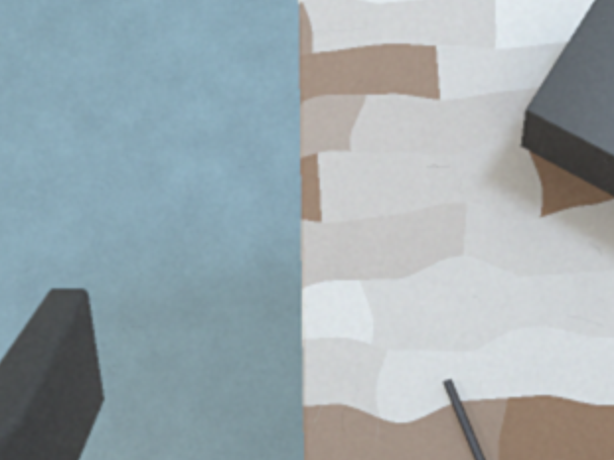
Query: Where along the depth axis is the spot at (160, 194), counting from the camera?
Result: 1.50 meters
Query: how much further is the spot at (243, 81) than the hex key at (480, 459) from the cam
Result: 1.05 meters
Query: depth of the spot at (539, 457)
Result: 0.49 meters
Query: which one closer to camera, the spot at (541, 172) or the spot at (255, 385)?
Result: the spot at (541, 172)
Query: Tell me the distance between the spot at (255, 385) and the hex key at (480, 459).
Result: 0.92 meters
